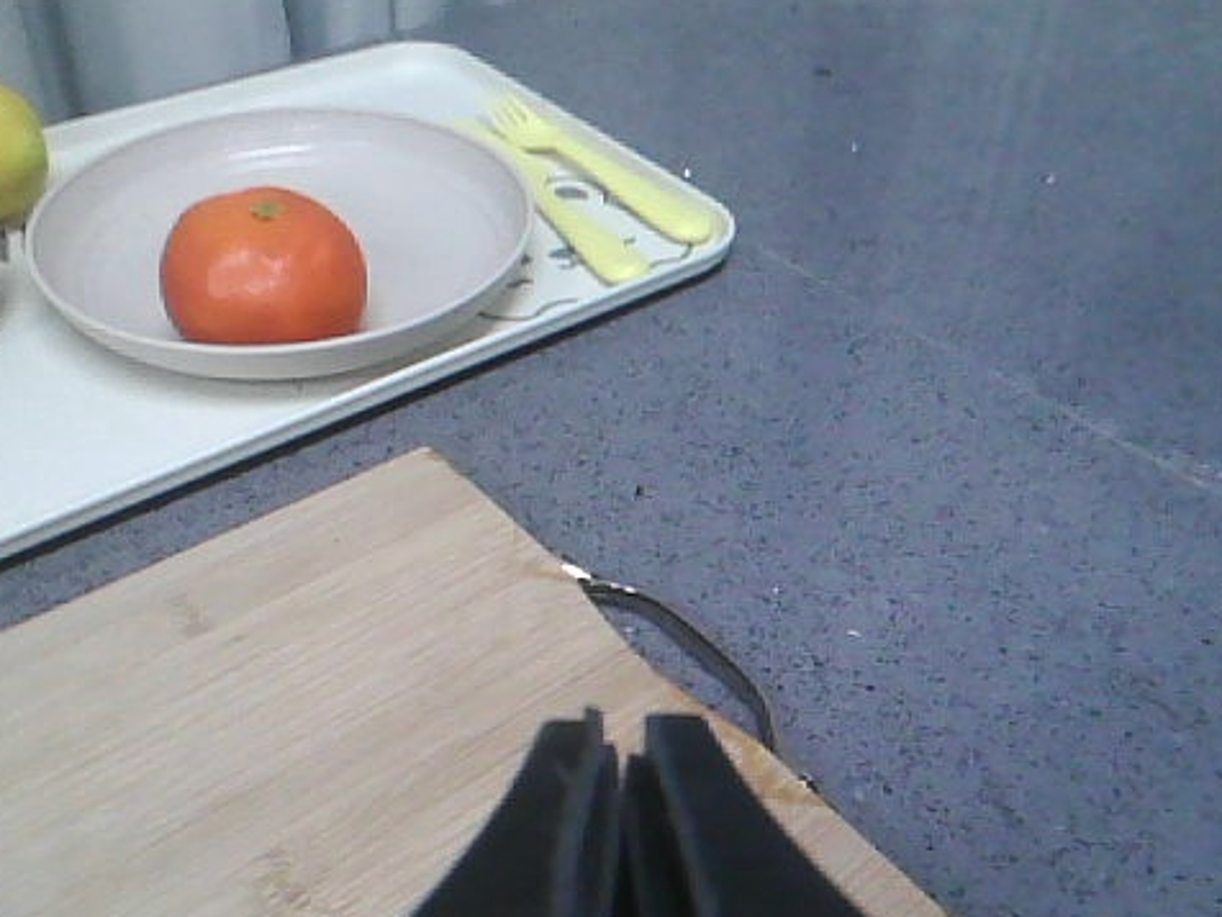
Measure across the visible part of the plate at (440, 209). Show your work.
Physical size ≈ 19.3 cm
Edges: (26, 244), (524, 244)
Size in pixels = 524 - 26 = 498 px
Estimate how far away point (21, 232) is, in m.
0.550
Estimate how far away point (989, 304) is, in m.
0.531
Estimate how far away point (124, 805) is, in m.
0.314
